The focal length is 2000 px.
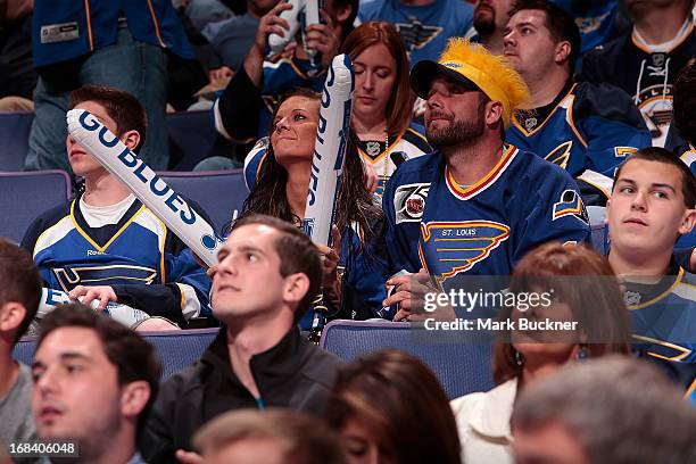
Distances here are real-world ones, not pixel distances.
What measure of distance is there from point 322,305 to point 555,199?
2.34 feet

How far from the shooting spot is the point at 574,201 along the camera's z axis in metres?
5.53

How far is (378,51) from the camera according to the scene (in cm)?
686

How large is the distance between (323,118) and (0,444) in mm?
1828

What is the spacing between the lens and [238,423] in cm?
291

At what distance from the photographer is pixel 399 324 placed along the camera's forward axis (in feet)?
16.0

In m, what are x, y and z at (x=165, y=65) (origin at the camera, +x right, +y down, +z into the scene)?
(-0.69, -0.63, 7.52)

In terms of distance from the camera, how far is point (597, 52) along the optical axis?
769 cm

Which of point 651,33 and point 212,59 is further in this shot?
point 212,59

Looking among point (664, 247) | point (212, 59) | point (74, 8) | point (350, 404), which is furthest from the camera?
point (212, 59)

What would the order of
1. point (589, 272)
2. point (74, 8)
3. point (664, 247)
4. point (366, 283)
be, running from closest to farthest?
point (589, 272), point (664, 247), point (366, 283), point (74, 8)

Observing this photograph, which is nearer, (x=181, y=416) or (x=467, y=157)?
(x=181, y=416)

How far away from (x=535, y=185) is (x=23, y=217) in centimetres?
206

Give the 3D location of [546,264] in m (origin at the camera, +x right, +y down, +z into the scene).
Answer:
(0.41, 0.07, 4.17)

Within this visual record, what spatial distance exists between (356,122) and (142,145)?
29.3 inches

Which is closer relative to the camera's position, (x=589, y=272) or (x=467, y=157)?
(x=589, y=272)

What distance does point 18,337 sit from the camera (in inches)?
173

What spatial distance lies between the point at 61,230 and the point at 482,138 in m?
1.28

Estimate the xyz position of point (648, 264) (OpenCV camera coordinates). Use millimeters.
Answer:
(749, 81, 4966)

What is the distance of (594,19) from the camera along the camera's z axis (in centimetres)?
839

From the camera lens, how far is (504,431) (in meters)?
4.02

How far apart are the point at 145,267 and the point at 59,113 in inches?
66.4

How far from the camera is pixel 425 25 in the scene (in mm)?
7970
